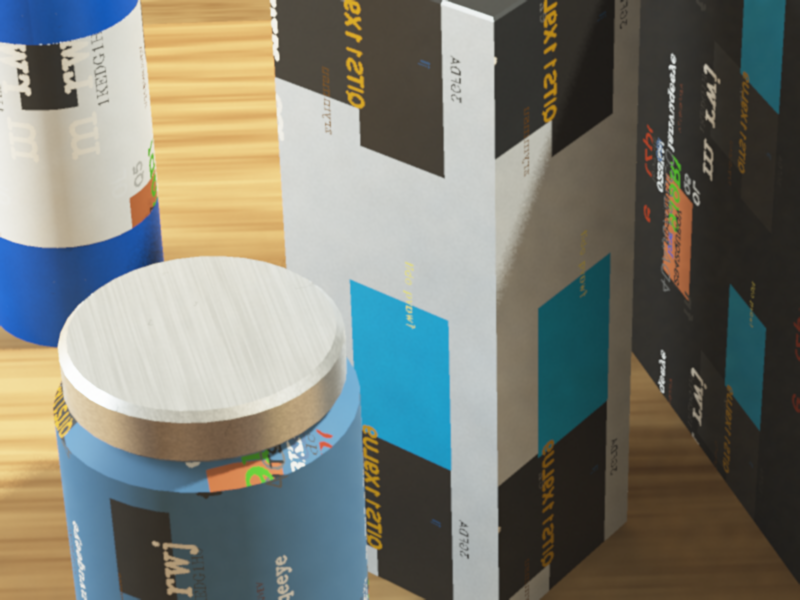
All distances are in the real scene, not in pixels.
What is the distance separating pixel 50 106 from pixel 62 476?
21.8 cm

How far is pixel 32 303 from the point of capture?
89.4 cm

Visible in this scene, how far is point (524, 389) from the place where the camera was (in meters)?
0.737

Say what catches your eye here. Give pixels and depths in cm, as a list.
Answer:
- jar (211,438): 62.4 cm

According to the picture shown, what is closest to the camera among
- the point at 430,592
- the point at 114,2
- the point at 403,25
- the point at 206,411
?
the point at 206,411

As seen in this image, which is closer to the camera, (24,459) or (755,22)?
(755,22)

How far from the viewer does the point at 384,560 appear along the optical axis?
0.792m

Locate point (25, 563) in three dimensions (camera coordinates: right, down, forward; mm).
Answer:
(-112, 79, 808)

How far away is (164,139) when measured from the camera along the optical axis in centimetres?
101.3

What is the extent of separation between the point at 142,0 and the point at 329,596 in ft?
2.238

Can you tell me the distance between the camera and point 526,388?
2.422 feet

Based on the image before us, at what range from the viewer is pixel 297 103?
72.3 cm

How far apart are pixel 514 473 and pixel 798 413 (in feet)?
0.275

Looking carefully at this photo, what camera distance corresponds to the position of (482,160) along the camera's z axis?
0.688 meters

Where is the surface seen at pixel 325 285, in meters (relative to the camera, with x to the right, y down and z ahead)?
(-0.021, -0.004, 0.751)

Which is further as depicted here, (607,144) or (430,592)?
(430,592)

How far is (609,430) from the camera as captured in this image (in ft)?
2.580

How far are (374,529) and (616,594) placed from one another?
0.073 metres
